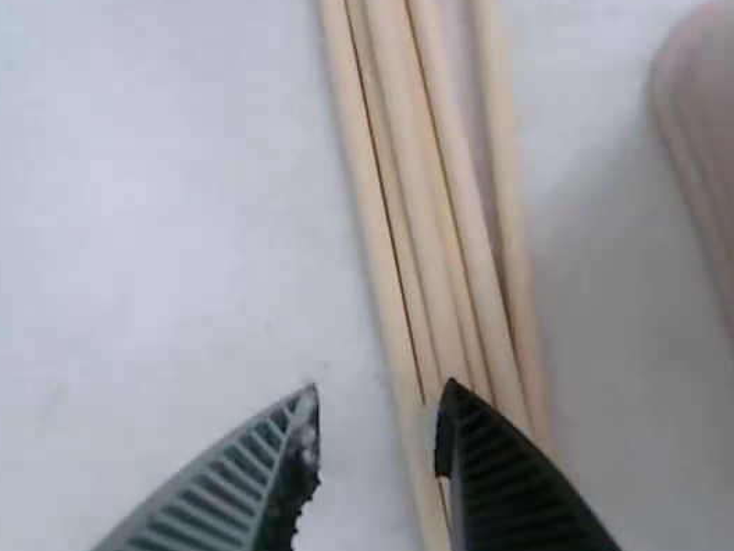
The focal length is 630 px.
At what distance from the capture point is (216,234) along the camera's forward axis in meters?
0.14

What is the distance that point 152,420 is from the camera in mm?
148

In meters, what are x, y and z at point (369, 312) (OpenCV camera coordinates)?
(0.000, 0.008, 0.143)

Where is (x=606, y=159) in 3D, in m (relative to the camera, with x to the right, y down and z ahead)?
(0.052, -0.025, 0.138)

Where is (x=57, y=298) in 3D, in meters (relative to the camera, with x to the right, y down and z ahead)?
(-0.073, 0.005, 0.149)

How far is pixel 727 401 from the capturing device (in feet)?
0.45

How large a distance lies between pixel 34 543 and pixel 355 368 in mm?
90

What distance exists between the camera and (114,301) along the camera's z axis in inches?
5.81

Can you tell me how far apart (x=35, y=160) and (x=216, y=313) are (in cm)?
5.6

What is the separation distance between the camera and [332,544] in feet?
0.48

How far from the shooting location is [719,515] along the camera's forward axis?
139 mm

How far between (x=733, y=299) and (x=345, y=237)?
0.277 feet

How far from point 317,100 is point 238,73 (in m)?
0.02

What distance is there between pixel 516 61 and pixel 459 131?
0.77 inches

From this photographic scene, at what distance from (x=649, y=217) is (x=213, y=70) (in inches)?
4.01

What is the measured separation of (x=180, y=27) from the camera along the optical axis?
5.65 inches

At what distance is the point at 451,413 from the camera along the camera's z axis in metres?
0.12

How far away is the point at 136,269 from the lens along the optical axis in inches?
5.78
